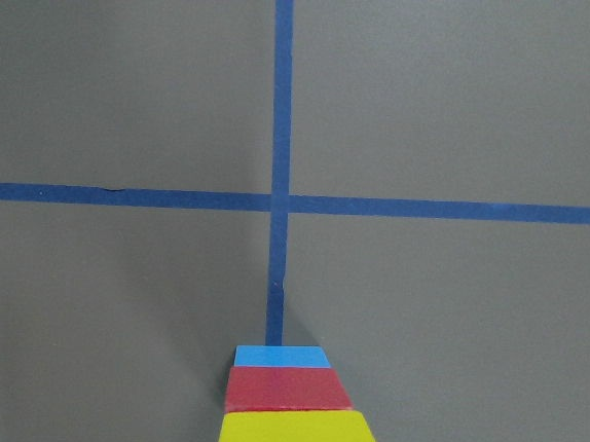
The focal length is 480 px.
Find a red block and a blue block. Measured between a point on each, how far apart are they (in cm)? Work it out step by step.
Red block: pixel (255, 388), depth ≈ 20.3 cm
Blue block: pixel (302, 357), depth ≈ 25.3 cm
Offset in the image plane ≈ 2.4 cm
Depth offset = 25.3 - 20.3 = 5.0 cm
Total distance = √(offset in the image plane² + depth offset²) = √(2.4² + 5.0²) = 5.5 cm
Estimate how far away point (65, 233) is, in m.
0.276
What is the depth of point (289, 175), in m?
0.274
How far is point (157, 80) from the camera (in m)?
0.269
